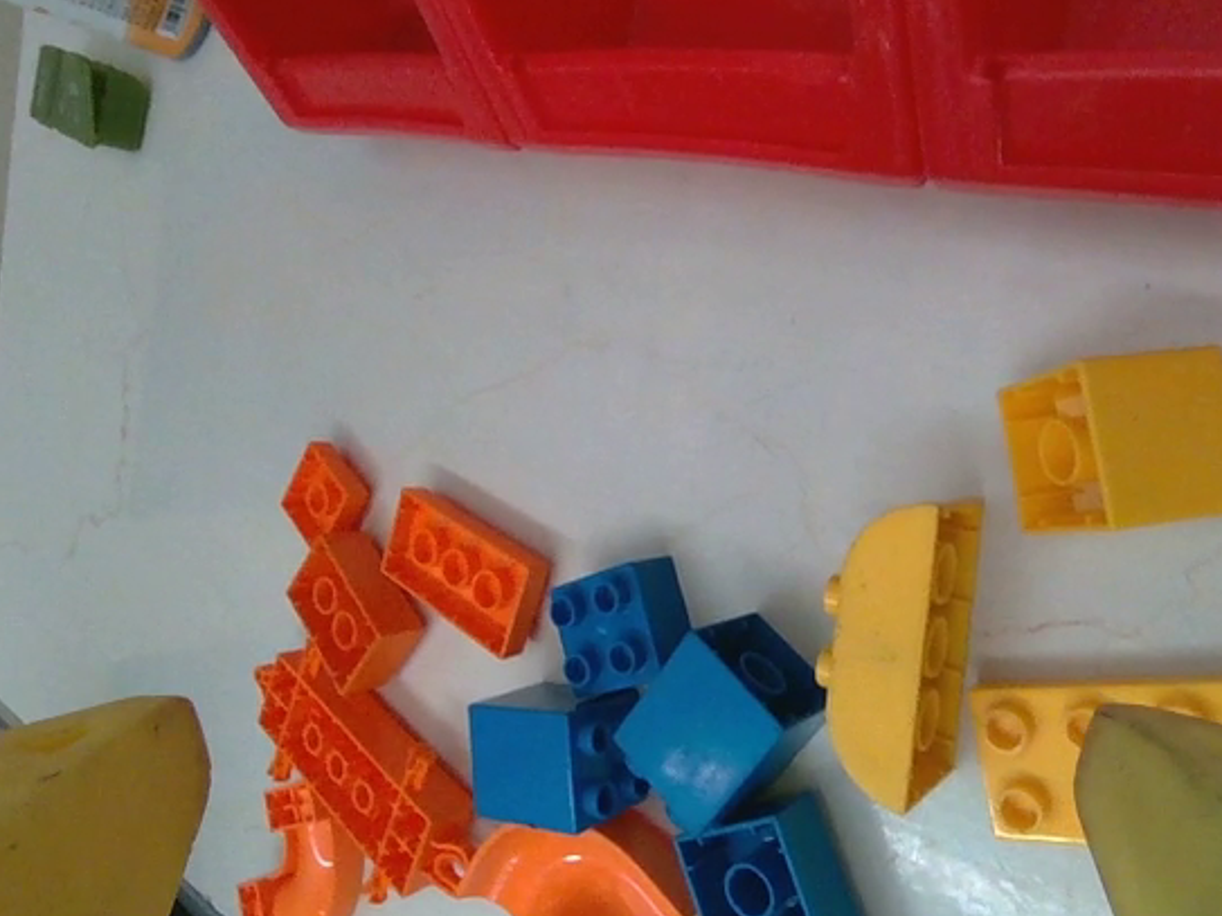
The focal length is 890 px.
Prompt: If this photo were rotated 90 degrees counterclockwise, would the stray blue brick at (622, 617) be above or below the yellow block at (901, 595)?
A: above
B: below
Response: B

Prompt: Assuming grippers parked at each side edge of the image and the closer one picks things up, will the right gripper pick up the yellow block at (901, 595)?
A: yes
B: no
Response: A

